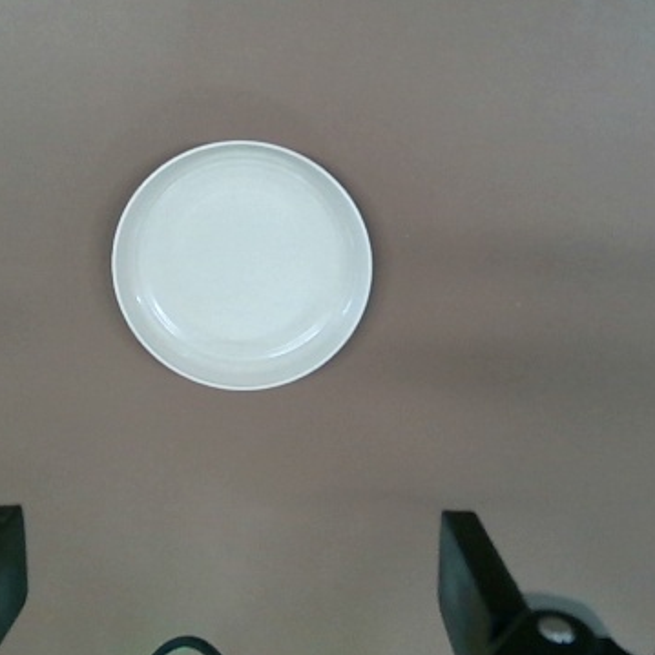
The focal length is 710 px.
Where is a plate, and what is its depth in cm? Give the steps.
Location: (241, 243)
Edge pixels: (112, 265), (371, 265)
Span in the image = 371 - 112 = 259 px
Real span ≈ 19.9 cm
Distance = focal length × real span / span in the image = 710 × 19.9 / 259 = 54.6 cm
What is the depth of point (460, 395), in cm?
59.2
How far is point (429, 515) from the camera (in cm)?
62.2
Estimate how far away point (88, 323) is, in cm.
58.0
